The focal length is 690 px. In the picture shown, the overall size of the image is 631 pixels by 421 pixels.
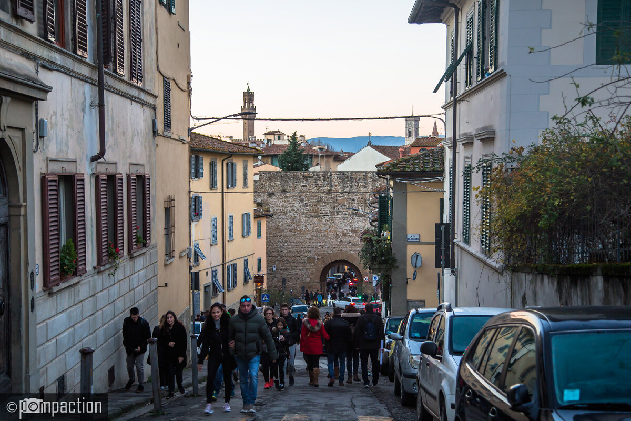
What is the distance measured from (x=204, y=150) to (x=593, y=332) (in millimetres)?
29007

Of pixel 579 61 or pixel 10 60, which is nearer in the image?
pixel 10 60

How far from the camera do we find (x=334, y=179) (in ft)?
163

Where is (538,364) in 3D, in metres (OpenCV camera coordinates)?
(1.31, 0.91, 4.08)

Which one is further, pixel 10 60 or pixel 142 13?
pixel 142 13

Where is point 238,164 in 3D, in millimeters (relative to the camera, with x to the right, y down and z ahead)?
(-4304, -2589, 38906)

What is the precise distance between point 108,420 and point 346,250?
42.4 meters

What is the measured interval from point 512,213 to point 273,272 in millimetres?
41569

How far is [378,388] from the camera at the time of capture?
43.7 ft

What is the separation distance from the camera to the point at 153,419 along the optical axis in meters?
8.43

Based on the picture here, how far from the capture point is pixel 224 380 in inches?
373

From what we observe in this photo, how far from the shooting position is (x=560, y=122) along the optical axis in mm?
9992

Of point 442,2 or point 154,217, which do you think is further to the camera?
point 442,2

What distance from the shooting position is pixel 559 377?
3.97 metres

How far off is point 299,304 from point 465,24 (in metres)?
24.6

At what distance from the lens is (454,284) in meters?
19.4

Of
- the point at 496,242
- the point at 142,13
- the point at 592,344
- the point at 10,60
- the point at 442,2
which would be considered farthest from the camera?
the point at 442,2

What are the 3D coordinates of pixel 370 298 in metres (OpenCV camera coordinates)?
(4.12, 6.51, 51.41)

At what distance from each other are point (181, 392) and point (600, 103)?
8.67 metres

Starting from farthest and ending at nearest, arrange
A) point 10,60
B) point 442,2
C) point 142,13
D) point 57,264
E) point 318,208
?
point 318,208 > point 442,2 > point 142,13 > point 57,264 > point 10,60

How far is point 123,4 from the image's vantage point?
42.7 ft

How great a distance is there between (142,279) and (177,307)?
510 centimetres

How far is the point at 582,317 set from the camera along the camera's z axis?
4.38 meters
